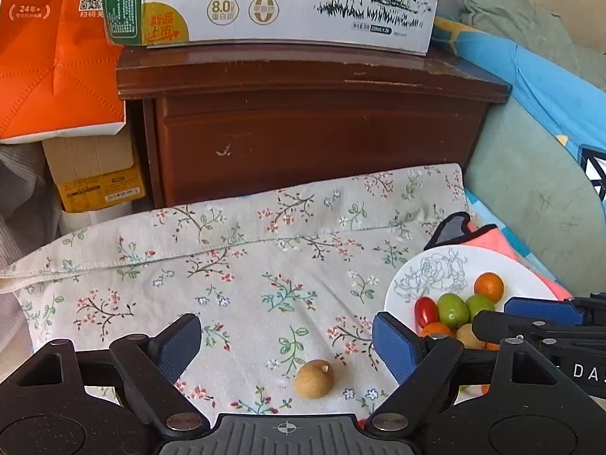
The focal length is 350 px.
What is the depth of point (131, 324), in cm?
26.5
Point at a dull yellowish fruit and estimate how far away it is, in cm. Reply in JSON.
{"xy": [315, 379], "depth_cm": 22.3}
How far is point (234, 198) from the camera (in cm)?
35.1
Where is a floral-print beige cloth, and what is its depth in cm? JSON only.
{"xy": [286, 275], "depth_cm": 32.6}
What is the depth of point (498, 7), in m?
0.53
